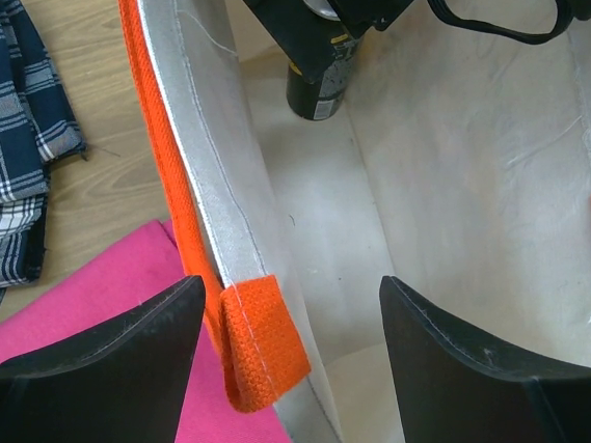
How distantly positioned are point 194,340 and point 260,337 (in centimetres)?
2.3

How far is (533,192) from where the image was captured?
0.201 metres

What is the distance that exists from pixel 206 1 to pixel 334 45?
0.124 m

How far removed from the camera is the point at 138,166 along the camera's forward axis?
0.390 metres

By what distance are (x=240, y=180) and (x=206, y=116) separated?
3.0 cm

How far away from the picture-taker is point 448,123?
0.876 feet

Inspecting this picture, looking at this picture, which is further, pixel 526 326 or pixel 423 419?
pixel 526 326

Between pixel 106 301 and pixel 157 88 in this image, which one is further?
pixel 106 301

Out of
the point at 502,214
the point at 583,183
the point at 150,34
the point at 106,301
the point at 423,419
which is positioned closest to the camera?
the point at 423,419

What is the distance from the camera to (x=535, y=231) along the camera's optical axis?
7.87 inches

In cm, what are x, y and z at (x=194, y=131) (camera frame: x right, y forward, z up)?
(-3.7, 15.1, 3.3)

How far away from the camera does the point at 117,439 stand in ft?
0.268

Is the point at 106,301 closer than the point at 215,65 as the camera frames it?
No

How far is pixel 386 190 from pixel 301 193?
81 millimetres

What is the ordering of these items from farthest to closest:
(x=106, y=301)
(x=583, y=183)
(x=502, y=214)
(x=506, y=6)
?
(x=106, y=301) → (x=502, y=214) → (x=506, y=6) → (x=583, y=183)

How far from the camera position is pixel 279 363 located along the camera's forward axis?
133 millimetres

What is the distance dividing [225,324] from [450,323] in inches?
2.70

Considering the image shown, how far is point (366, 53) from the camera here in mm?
349

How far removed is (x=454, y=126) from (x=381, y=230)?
15.0cm

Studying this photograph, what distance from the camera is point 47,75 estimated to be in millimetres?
388

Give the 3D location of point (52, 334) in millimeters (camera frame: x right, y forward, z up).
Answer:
(-191, 321, -89)

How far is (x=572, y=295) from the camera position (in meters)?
0.179

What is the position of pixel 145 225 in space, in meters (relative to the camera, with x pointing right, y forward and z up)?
(-0.126, 0.347, -0.004)
